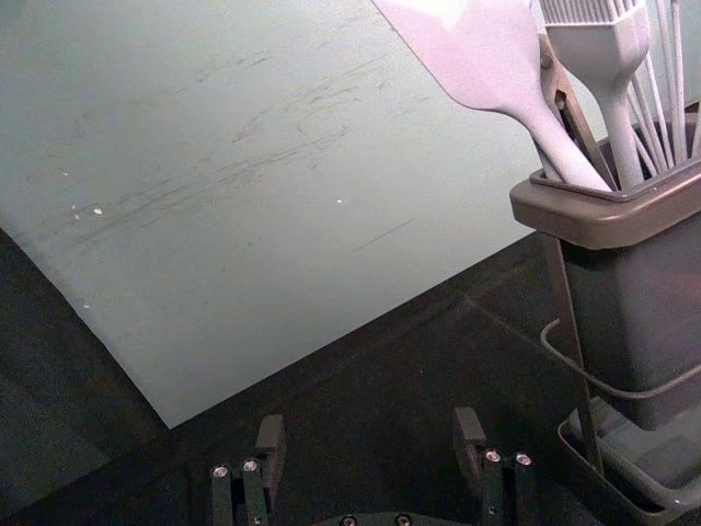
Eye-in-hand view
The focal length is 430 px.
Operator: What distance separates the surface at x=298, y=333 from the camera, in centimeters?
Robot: 75.2 cm
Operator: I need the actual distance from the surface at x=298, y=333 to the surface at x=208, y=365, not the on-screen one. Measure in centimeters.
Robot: 15.7 cm
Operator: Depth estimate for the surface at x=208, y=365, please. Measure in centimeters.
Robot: 71.8 cm
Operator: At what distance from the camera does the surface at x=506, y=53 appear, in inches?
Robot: 5.8 in
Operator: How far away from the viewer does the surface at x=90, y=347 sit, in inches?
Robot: 24.0 in
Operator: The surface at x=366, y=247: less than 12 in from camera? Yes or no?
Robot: No
